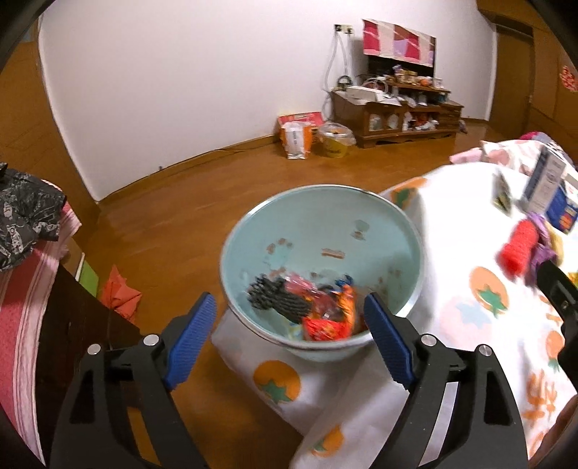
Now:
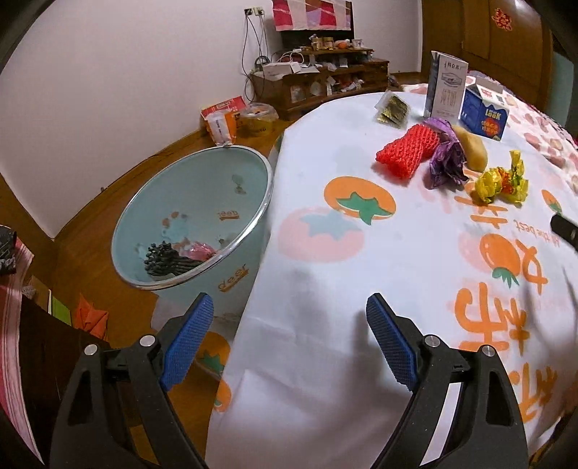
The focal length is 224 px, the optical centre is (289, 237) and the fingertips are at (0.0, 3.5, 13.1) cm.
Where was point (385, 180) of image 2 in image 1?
[503, 274]
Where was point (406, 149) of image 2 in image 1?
[521, 248]
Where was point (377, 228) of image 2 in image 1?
[500, 322]
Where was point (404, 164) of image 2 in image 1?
[519, 264]
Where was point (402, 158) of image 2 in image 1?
[519, 257]
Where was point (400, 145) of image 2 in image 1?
[518, 244]
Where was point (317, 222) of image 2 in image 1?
[467, 311]
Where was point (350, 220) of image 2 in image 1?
[485, 313]
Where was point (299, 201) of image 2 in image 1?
[454, 288]
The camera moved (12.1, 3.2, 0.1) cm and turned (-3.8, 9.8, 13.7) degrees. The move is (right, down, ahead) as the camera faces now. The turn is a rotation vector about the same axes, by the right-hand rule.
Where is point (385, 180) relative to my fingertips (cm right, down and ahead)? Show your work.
Match in image 1: (503, 274)
Lens distortion: too large to triangulate
Estimated depth ~ 20.0 cm
Right of the camera ~ 9.4 cm
Down from the camera ~ -5.6 cm
Offset = (right, down, depth) - fingertips = (9.4, -5.6, 20.0) - (0.0, 3.5, 13.1) = (9.4, -9.1, 6.9) cm
Would closing now pinch that exact spot? no
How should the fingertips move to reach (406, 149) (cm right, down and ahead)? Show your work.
Match in image 1: (521, 248)
Lens distortion: too large to triangulate
Estimated depth ~ 19.1 cm
Right of the camera ~ 11.9 cm
Down from the camera ~ -8.9 cm
Offset = (right, down, depth) - fingertips = (11.9, -8.9, 19.1) - (0.0, 3.5, 13.1) = (11.9, -12.4, 6.0) cm
Would closing now pinch that exact spot? no
